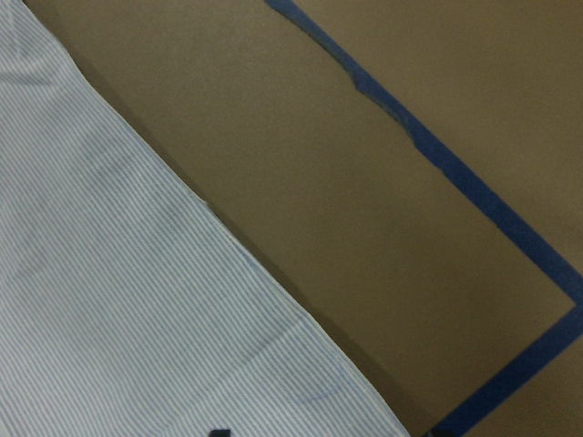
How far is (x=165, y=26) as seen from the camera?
0.23 m

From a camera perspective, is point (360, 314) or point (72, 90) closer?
point (360, 314)

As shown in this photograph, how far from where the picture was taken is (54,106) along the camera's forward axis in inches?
9.38

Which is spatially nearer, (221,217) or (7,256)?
(221,217)

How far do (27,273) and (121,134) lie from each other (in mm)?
93

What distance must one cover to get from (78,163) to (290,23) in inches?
5.40

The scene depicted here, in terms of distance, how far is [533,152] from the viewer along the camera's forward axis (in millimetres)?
187

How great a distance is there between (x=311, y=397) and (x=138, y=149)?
0.503 feet

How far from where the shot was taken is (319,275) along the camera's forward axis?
0.659ft

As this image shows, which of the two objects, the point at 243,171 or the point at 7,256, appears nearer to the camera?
the point at 243,171

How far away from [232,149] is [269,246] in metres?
0.05

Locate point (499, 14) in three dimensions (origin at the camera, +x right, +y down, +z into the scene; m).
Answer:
(0.097, -0.095, 0.196)

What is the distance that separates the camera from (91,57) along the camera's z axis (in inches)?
9.43

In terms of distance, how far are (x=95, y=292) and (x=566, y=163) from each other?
23.6 cm

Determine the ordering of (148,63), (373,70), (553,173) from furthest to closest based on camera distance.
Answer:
1. (148,63)
2. (373,70)
3. (553,173)

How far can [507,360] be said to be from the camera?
0.592ft

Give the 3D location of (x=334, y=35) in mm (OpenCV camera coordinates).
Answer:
(21, -91, 211)

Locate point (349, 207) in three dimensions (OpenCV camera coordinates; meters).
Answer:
(0.027, -0.005, 0.201)

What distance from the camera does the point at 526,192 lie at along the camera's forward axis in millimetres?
186

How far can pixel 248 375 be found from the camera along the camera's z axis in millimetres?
200

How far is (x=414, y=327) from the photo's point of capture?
19.0cm

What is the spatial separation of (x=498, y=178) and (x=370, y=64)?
3.20 inches

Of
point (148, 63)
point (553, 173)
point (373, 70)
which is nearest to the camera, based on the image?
point (553, 173)
